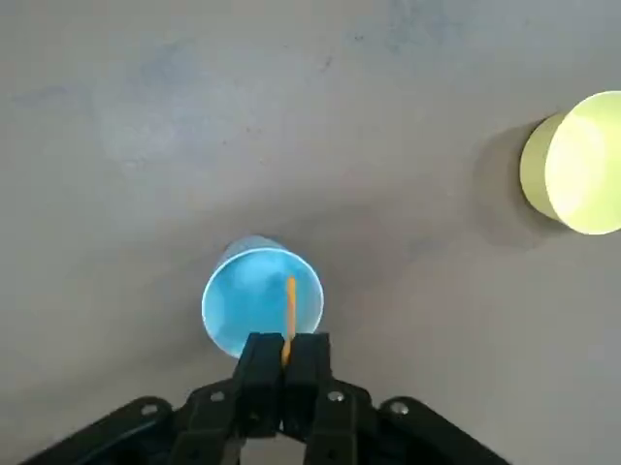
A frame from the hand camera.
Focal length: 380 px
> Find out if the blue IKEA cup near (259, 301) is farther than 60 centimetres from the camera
nope
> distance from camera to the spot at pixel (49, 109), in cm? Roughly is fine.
26 centimetres
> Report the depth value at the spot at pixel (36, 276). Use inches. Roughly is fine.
11 inches
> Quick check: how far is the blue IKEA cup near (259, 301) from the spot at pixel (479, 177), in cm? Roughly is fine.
22 centimetres
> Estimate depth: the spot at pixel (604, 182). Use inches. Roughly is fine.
14 inches
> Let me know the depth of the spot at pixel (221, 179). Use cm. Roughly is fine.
29 centimetres
